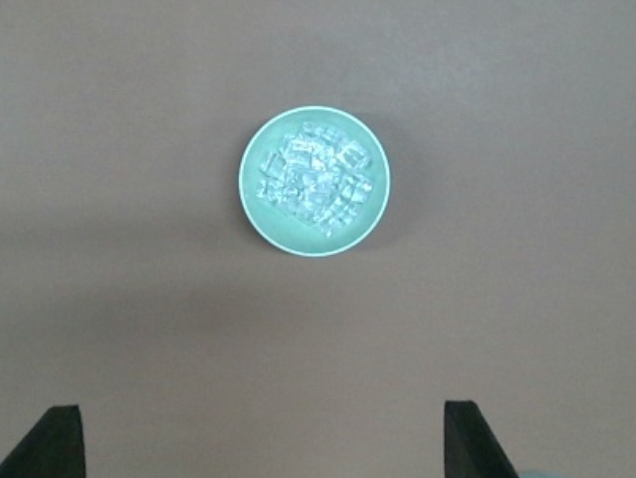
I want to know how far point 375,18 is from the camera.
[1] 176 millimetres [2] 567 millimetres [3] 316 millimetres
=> [2]
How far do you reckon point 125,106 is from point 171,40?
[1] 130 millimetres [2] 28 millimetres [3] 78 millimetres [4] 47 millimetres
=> [3]
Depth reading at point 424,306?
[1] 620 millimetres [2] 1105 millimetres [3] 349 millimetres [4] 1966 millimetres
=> [1]
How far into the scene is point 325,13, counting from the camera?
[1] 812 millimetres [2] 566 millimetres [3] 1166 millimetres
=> [2]
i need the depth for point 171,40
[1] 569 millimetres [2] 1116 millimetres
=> [1]
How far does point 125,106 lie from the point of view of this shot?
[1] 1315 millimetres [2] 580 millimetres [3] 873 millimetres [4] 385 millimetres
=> [2]
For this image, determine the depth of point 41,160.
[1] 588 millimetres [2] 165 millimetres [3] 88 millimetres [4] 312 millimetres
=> [1]
